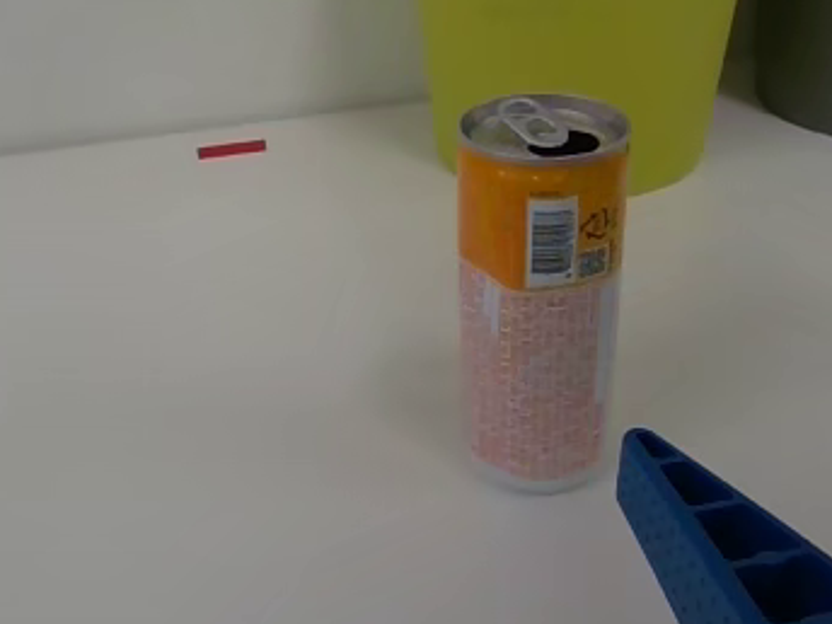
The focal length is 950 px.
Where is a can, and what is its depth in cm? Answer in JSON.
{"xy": [540, 291], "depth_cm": 29.5}
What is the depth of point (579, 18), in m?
0.469
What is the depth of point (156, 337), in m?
0.452
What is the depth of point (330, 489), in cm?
35.0
